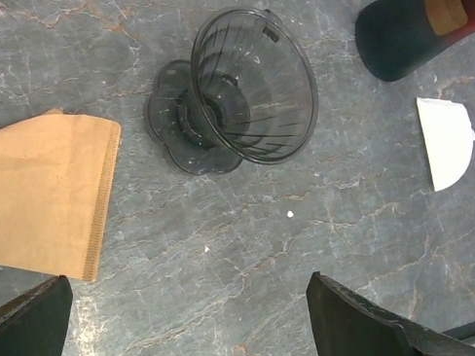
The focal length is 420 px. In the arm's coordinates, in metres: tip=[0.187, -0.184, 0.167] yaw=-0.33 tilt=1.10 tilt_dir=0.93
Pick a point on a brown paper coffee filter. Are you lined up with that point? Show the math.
Brown paper coffee filter: at (8, 209)
Spot straight below the gripper: (71, 288)
Offset right in the picture ≈ -0.042 m
Offset up in the picture ≈ 0.049 m
Picture right, in the arm's axes = (cos(yaw), sin(yaw)) = (cos(-0.33), sin(-0.33)) = (0.946, -0.324)
Picture up, in the arm's axes = (-sin(yaw), cos(yaw)) = (0.324, 0.946)
Move = offset right × picture right + offset up × picture up = -0.042 × (0.946, -0.324) + 0.049 × (0.324, 0.946) = (-0.024, 0.060) m
New position = tip + move = (0.187, -0.184) + (-0.024, 0.060) = (0.163, -0.124) m
Distance to move = √((-0.024)² + 0.060²) = 0.065 m
Lined up (within 0.02 m)? 0.065 ≥ 0.02, so no
